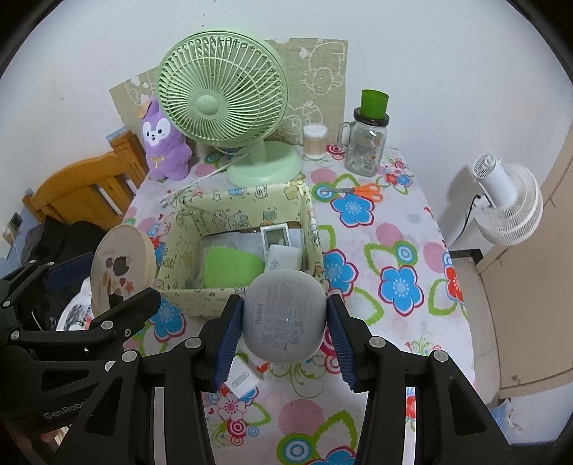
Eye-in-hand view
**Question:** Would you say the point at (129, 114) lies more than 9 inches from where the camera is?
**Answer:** Yes

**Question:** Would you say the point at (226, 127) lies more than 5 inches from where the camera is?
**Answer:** Yes

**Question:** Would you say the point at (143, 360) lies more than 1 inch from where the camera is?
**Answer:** Yes

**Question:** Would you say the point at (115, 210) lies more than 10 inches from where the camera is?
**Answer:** Yes

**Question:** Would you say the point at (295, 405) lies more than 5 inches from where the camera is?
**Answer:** Yes

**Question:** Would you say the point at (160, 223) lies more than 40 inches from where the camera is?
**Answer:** No

